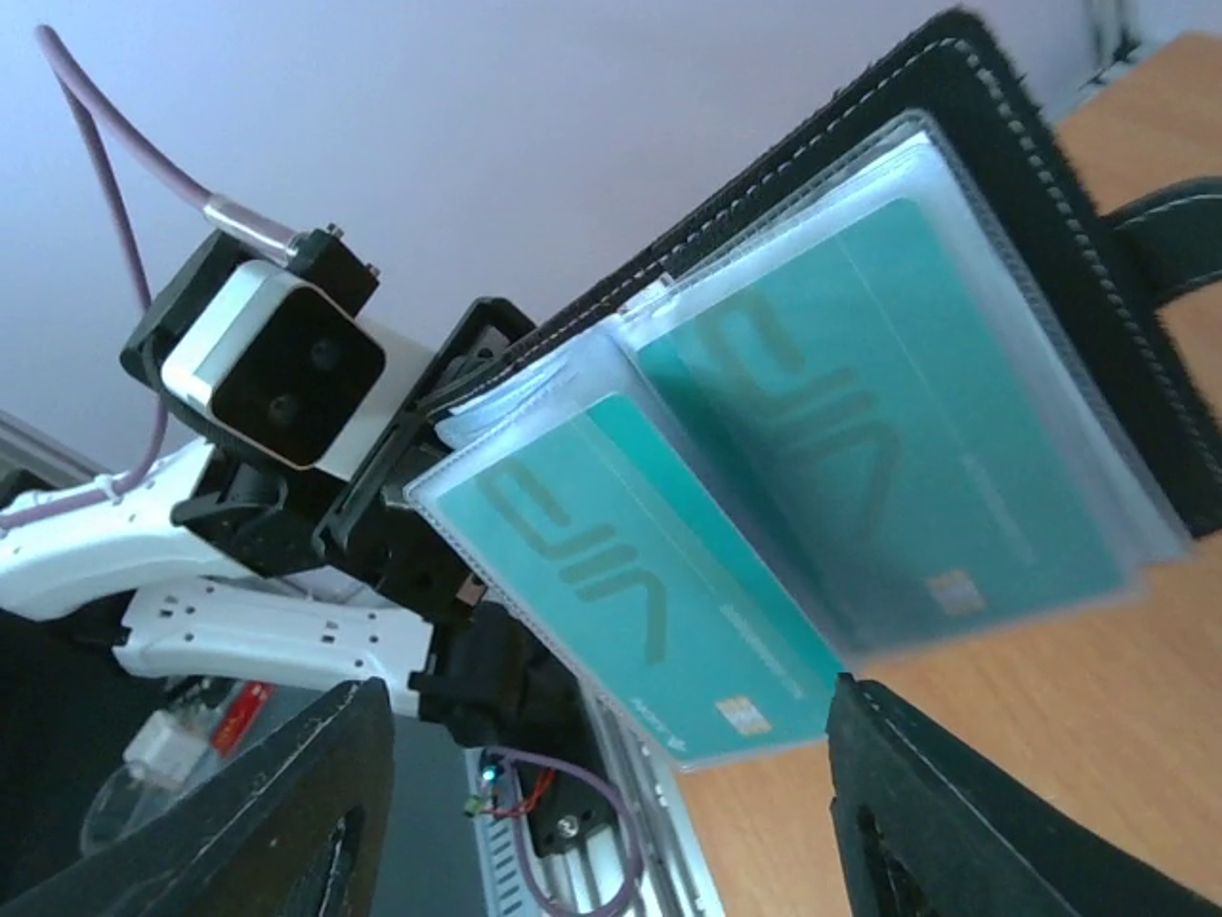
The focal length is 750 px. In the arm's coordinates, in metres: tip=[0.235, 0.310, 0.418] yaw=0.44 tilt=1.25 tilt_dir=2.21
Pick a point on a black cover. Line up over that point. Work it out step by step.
Black cover: pixel (948, 71)
Going straight down, the gripper lands: below the picture
Gap right in the picture ≈ 0.067 m
Gap up in the picture ≈ 0.075 m
Picture right, in the arm's axes = (cos(yaw), sin(yaw)) = (cos(0.44), sin(0.44)) = (0.905, 0.426)
Picture up, in the arm's axes = (-sin(yaw), cos(yaw)) = (-0.426, 0.905)
Move = gap right × picture right + gap up × picture up = 0.067 × (0.905, 0.426) + 0.075 × (-0.426, 0.905) = (0.029, 0.096) m
New position = tip + move = (0.235, 0.310) + (0.029, 0.096) = (0.264, 0.406) m
Length of the move = √(0.029² + 0.096²) = 0.100 m
Already lined up (within 0.02 m)? 0.100 ≥ 0.02, so no
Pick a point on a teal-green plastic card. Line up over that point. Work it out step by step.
Teal-green plastic card: pixel (600, 533)
Going straight down, the gripper lands: below the picture
Gap right in the picture ≈ -0.013 m
Gap up in the picture ≈ 0.044 m
Picture right, in the arm's axes = (cos(yaw), sin(yaw)) = (cos(0.44), sin(0.44)) = (0.905, 0.426)
Picture up, in the arm's axes = (-sin(yaw), cos(yaw)) = (-0.426, 0.905)
Move = gap right × picture right + gap up × picture up = -0.013 × (0.905, 0.426) + 0.044 × (-0.426, 0.905) = (-0.031, 0.034) m
New position = tip + move = (0.235, 0.310) + (-0.031, 0.034) = (0.204, 0.344) m
Length of the move = √((-0.031)² + 0.034²) = 0.046 m
Already lined up (within 0.02 m)? 0.046 ≥ 0.02, so no
